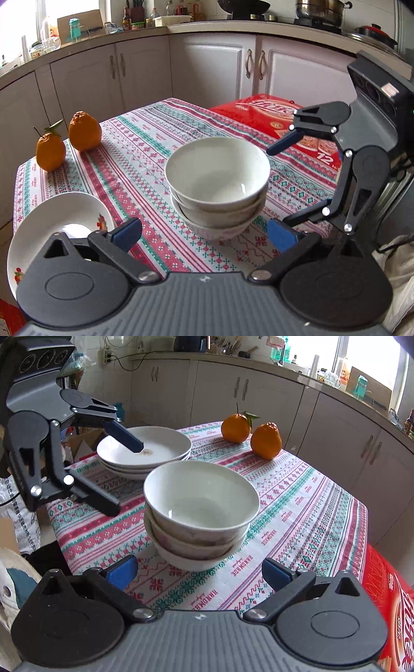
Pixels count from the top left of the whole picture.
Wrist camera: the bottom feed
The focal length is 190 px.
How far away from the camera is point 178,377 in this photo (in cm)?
120.6

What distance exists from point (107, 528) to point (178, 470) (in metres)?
0.127

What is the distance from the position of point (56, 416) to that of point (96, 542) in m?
0.162

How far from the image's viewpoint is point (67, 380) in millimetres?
1010

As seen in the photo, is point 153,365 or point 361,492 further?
point 153,365

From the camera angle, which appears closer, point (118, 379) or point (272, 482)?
point (272, 482)

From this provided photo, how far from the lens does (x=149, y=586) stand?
197 mm

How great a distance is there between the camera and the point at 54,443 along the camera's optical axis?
0.365 ft

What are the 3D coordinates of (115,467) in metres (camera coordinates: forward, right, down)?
(0.281, -0.135, -0.074)

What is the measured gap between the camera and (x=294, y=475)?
42.7cm

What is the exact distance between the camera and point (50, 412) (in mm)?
115

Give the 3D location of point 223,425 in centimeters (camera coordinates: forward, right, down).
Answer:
(48.4, 6.1, -24.0)

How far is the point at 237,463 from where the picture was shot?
41.4 centimetres

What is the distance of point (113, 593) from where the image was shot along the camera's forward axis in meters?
0.069

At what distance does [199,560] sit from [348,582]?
126 millimetres

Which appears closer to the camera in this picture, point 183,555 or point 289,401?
point 183,555

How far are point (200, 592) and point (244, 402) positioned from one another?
1.162 m
